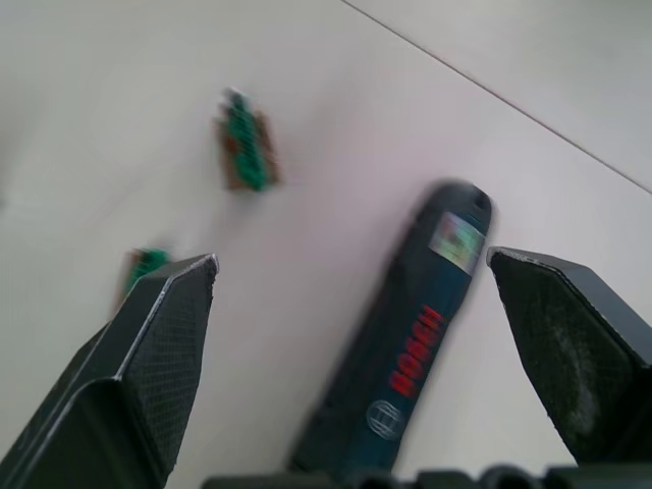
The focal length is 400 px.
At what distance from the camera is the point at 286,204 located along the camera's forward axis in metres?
0.193

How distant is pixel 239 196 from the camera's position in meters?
0.193

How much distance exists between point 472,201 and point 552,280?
0.336ft

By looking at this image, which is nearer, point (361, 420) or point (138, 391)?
point (138, 391)

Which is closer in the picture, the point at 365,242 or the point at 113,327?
the point at 113,327

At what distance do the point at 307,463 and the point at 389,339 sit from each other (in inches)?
2.15

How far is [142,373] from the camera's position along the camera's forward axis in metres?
0.062

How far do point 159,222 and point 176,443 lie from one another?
132 mm

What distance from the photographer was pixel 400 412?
0.481 feet

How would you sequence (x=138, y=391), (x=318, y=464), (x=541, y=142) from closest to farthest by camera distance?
1. (x=138, y=391)
2. (x=318, y=464)
3. (x=541, y=142)

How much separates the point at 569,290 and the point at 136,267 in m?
0.164

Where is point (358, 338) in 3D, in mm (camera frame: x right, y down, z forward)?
(13, 40, 166)

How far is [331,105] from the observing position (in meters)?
0.210

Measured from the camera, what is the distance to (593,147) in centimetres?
21.6

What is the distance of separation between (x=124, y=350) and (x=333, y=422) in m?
0.107

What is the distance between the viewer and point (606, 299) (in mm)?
68

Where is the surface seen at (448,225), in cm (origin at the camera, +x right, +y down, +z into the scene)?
(5.2, -0.7, 16.8)

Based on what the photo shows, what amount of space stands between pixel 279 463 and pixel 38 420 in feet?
0.411

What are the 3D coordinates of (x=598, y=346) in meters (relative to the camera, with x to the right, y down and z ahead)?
(0.044, 0.017, 0.064)

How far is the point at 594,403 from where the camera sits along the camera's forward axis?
6.5cm

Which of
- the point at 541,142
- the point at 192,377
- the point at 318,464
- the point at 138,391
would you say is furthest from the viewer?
the point at 541,142

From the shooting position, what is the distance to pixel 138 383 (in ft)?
0.200

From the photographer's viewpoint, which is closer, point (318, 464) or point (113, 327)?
point (113, 327)
